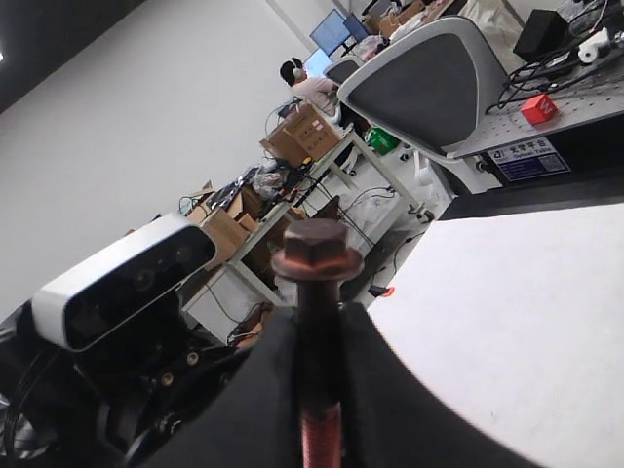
Of the spot at pixel (301, 170) and the spot at pixel (283, 83), the one sitting further away is the spot at pixel (283, 83).
Of the spot at pixel (526, 368) and the spot at pixel (535, 281), the lower depth value goes to the spot at pixel (526, 368).
From the spot at pixel (156, 97) to the spot at pixel (301, 170) it is 1.65 m.
